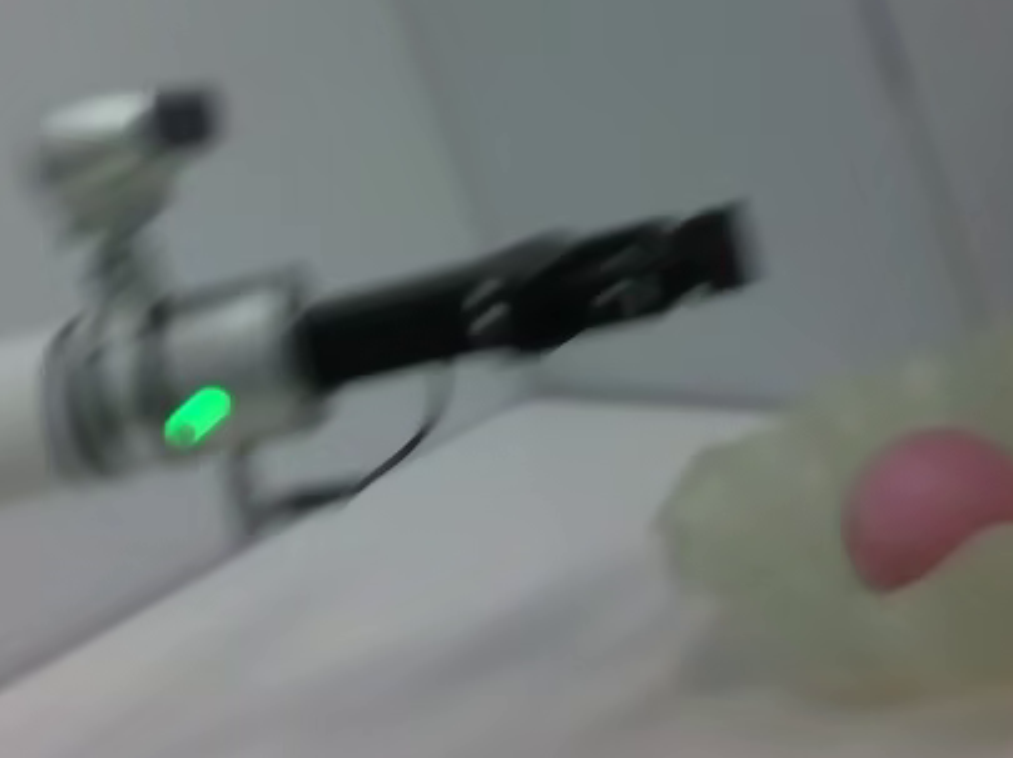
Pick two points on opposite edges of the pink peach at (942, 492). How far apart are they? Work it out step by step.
Physical size ≈ 6.6 cm
Opposite edges: (844, 541), (1012, 458)
Size in pixels = sqrt((1012 - 844)^2 + (541 - 458)^2) = 187 px
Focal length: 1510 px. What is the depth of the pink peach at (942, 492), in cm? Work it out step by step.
Depth = focal length * physical size / size in pixels = 1510 * 6.6 / 187 = 53.3 cm
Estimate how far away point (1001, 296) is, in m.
0.66
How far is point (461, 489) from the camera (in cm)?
86.9
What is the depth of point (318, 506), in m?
0.93
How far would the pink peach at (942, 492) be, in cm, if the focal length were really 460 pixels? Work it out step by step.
Depth = focal length * physical size / size in pixels = 460 * 6.6 / 187 = 16.2 cm
